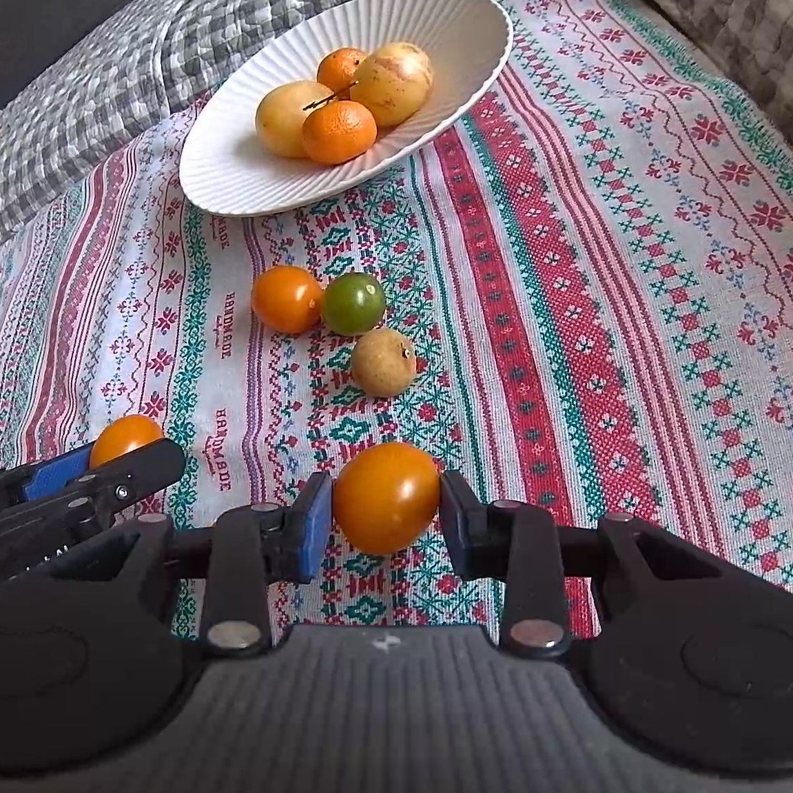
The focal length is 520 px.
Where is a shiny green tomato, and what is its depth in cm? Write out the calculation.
Location: (352, 306)
Endpoints: (321, 303), (385, 303)
Size in the image = 385 − 321 = 64 px
Actual size ≈ 2.7 cm
Depth = focal length × actual size / size in the image = 520 × 2.7 / 64 = 21.9 cm
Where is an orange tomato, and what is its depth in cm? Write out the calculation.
Location: (386, 492)
Endpoints: (340, 528), (435, 465)
Size in the image = √((435 − 340)² + (528 − 465)²) = 114 px
Actual size ≈ 3.1 cm
Depth = focal length × actual size / size in the image = 520 × 3.1 / 114 = 14.1 cm
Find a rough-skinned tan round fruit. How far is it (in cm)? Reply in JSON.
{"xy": [279, 119], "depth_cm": 25.5}
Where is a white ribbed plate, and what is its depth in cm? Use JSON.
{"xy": [229, 175], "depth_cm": 27.6}
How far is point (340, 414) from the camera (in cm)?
20.3
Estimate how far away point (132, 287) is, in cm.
30.3
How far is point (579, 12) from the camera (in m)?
0.263
